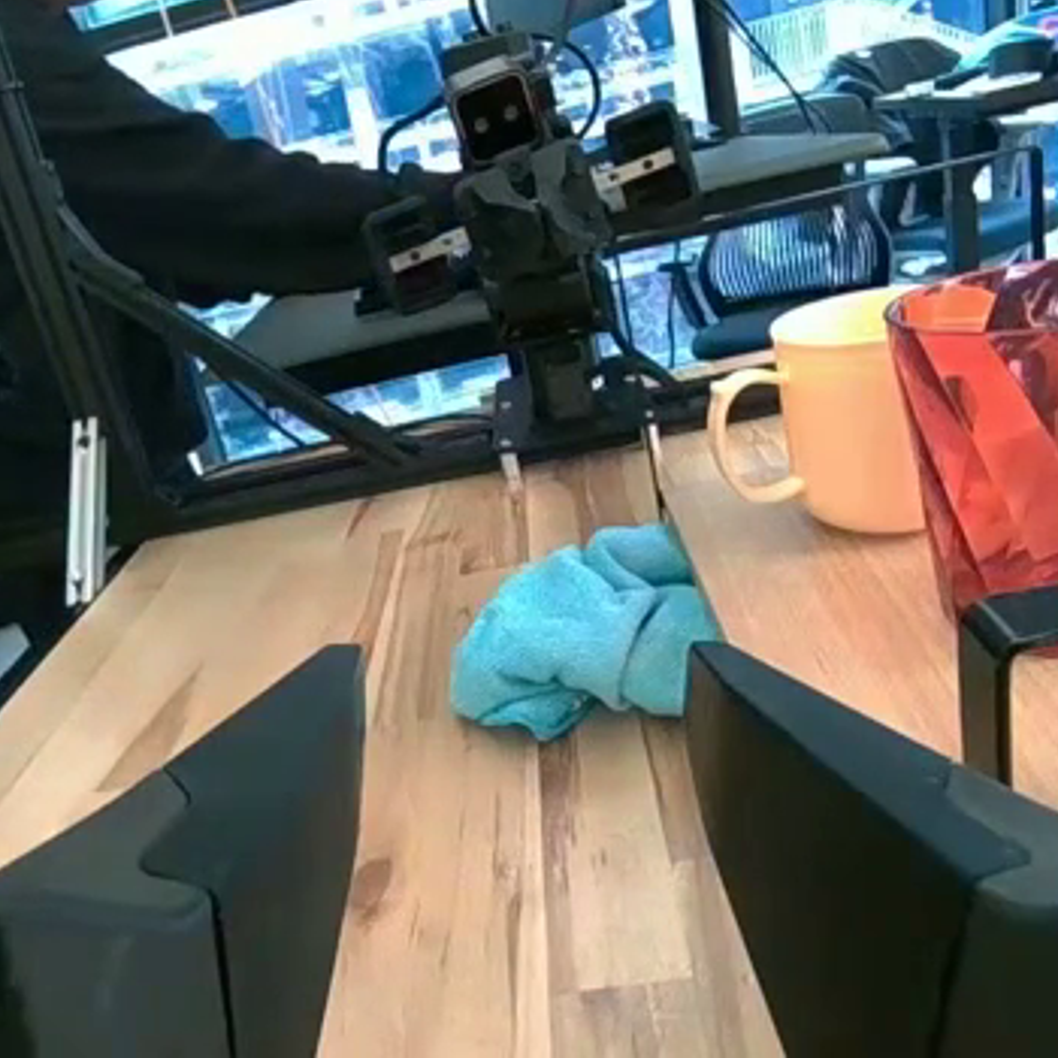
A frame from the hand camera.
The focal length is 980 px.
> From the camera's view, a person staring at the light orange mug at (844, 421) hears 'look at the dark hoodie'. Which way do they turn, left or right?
Left
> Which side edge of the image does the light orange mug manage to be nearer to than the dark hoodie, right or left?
Right
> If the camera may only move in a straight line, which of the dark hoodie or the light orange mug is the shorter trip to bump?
The light orange mug
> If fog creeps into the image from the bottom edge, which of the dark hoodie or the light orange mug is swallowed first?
The light orange mug
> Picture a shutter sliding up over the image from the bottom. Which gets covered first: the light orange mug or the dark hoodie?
The light orange mug
